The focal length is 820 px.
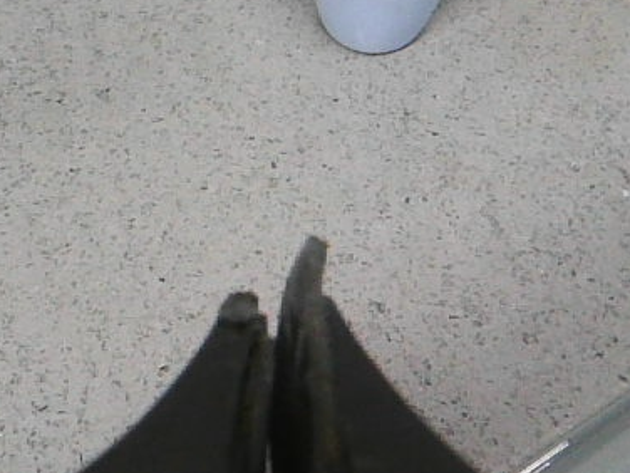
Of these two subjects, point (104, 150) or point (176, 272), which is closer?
point (176, 272)

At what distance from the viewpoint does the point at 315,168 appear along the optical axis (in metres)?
0.370

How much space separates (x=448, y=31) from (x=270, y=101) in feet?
0.326

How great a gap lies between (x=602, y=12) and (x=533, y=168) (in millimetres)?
106

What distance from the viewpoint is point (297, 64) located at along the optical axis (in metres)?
0.399

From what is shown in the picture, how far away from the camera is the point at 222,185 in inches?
14.36

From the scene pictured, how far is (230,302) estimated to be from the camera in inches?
4.76

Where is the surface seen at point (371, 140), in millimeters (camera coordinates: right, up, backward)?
(26, 45, -378)

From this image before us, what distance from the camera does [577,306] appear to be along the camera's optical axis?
34.2 cm

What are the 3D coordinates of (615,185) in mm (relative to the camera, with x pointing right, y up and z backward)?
(133, 23, -369)

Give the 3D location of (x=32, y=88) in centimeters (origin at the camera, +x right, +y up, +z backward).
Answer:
(-13.6, 7.1, -38.8)

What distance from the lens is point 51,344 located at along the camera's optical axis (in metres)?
0.329

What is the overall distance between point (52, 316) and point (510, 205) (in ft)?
0.653

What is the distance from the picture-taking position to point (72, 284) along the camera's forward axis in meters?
0.341

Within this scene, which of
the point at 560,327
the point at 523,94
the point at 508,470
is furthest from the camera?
the point at 523,94

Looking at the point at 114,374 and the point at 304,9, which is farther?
the point at 304,9

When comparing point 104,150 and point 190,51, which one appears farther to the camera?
point 190,51

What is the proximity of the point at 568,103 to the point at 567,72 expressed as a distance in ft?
0.061

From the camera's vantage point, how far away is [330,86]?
0.392 m

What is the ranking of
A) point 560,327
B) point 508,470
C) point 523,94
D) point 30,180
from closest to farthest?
point 508,470
point 560,327
point 30,180
point 523,94

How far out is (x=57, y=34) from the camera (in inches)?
15.92

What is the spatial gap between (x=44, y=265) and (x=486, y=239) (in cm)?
18.8

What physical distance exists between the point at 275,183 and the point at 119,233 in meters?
0.071
